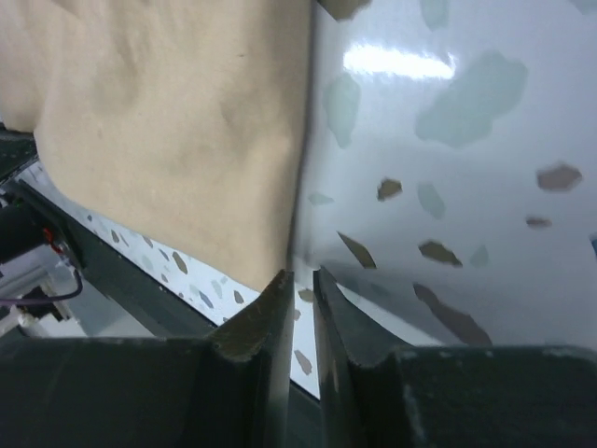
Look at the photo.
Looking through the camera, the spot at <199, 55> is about 120 mm away.
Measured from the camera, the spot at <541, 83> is 74 mm away.
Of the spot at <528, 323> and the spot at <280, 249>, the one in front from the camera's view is the spot at <528, 323>.
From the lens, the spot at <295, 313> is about 190 mm away.
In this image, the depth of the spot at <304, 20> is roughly 97 mm.
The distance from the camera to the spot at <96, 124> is 183 mm.
